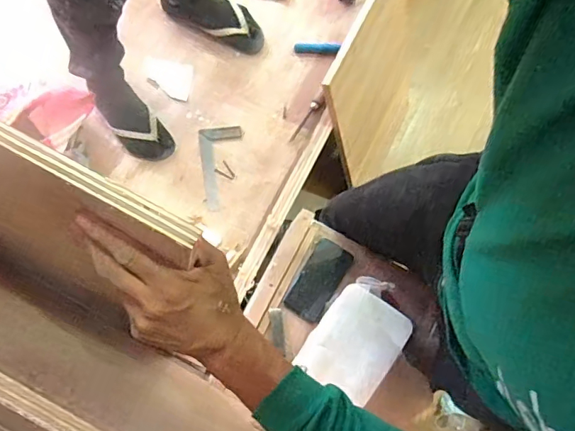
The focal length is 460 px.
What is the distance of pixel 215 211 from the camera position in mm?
1069

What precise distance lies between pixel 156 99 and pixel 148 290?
85.7cm

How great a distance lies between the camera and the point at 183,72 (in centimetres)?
113.3

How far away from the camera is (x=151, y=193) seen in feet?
3.394

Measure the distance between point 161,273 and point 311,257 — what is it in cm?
57.3

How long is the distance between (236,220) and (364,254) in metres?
0.318

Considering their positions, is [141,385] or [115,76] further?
[115,76]

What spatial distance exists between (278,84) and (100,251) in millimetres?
877

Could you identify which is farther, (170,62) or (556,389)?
(170,62)

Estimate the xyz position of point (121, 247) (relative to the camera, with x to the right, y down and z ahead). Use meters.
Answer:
(-0.133, 0.025, 0.348)

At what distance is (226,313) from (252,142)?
2.531 ft

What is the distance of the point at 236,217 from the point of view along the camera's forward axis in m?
1.079

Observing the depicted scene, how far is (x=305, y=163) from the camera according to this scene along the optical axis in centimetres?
106.9

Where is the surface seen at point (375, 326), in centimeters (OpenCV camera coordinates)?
(14.4, 18.8, 78.9)

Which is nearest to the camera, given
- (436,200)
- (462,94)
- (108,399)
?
(108,399)

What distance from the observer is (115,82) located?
38.84 inches

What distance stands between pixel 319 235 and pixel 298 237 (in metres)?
0.042

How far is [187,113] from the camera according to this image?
1.114 meters

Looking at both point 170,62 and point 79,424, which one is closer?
point 79,424

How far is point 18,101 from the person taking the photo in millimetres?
925

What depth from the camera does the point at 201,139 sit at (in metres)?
1.099

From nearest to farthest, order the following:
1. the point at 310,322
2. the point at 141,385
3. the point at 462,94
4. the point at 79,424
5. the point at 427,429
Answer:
the point at 79,424 → the point at 141,385 → the point at 310,322 → the point at 427,429 → the point at 462,94

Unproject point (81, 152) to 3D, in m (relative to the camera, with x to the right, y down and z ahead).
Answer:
(-0.489, -0.150, 1.032)
